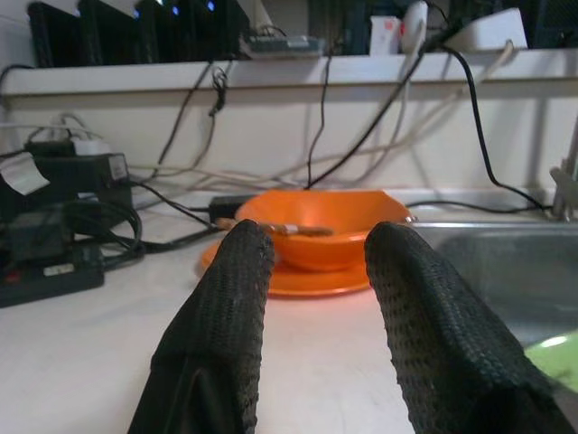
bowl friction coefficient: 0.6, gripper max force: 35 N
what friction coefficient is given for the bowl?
0.6
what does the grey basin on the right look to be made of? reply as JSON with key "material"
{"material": "metal"}
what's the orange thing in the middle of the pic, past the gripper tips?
It's an orange bowl sitting on an orange plate.
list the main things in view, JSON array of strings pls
["orange bowl", "orange plate", "sink", "black gripper fingers", "cables", "black power adapters", "shelf", "white countertop", "green object"]
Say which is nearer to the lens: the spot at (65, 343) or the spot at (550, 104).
Looks like the spot at (65, 343).
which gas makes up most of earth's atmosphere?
nitrogen
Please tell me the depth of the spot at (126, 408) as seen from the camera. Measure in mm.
About 226 millimetres.
